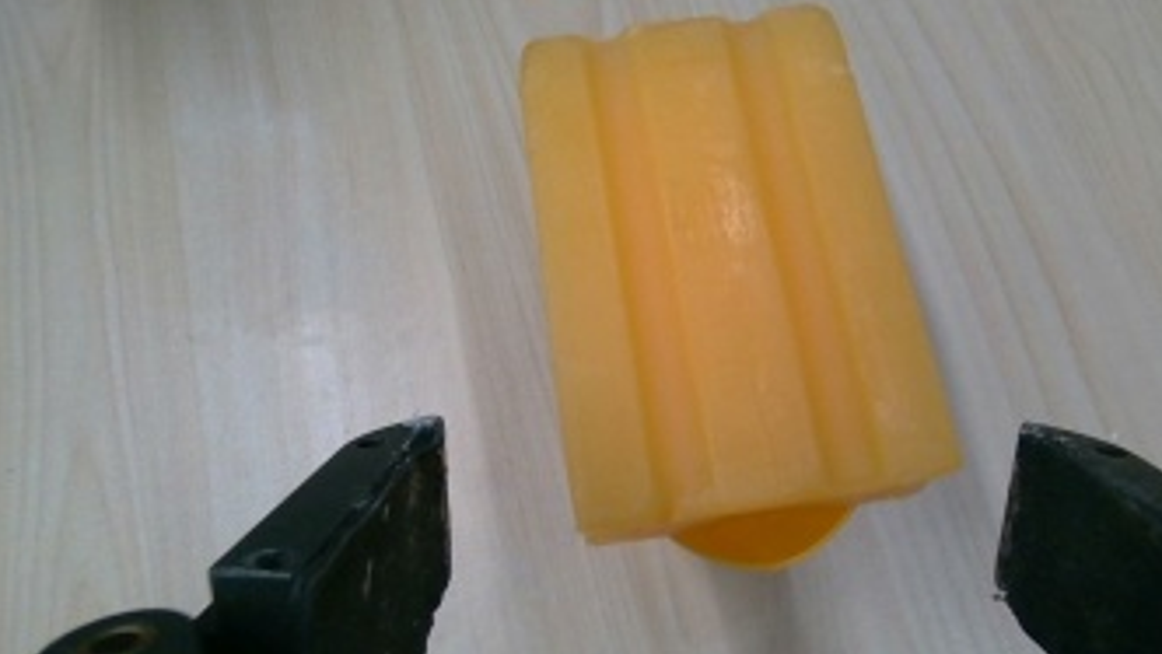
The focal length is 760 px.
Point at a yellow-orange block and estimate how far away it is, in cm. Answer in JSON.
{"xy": [757, 414], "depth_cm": 13.9}
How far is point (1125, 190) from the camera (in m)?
0.251
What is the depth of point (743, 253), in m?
0.148
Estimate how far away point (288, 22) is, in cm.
27.7
